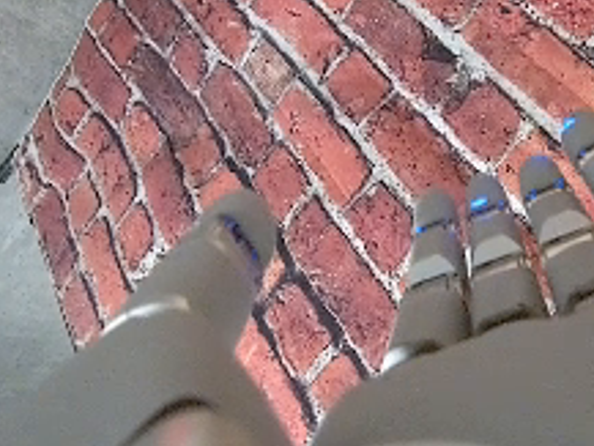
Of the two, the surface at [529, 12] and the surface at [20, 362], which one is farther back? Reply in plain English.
the surface at [20, 362]
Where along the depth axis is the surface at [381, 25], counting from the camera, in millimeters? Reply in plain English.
686 mm, roughly.
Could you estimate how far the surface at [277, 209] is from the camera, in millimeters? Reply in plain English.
That's 723 mm.
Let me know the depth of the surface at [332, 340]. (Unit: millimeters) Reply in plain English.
Its depth is about 631 mm.
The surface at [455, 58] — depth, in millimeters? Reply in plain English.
607 mm.
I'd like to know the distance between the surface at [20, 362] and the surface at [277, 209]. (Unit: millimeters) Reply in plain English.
About 1035 mm.
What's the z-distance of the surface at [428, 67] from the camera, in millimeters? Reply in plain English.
Somewhere near 630 mm.
